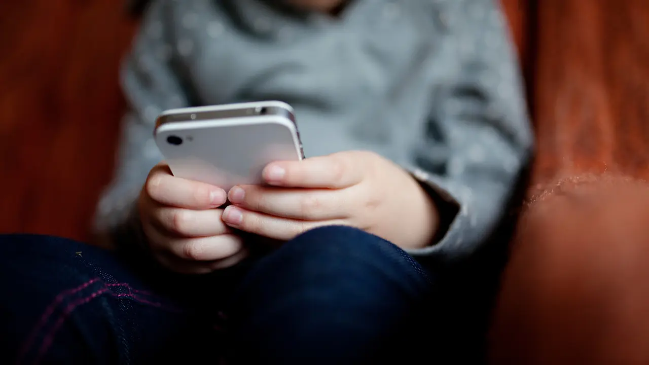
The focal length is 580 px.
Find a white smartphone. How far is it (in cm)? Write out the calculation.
Location: (227, 141)
Edges: (157, 145), (299, 136)
Span in pixels = sqrt((299 - 157)^2 + (145 - 136)^2) = 142 px
Actual span: about 5.8 cm
Distance = focal length * actual span / span in pixels = 580 * 5.8 / 142 = 23.7 cm
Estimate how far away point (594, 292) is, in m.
0.190
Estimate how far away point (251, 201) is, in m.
0.256
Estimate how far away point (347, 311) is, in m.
0.229
